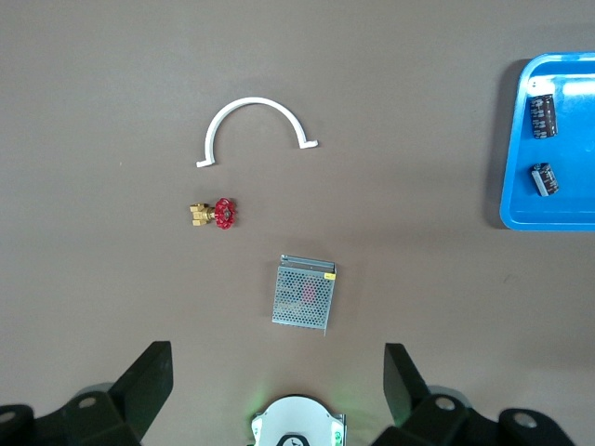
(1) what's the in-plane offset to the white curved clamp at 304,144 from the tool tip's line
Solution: Shift 1.6 cm to the right and 15.6 cm up.
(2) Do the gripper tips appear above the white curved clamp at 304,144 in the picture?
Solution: No.
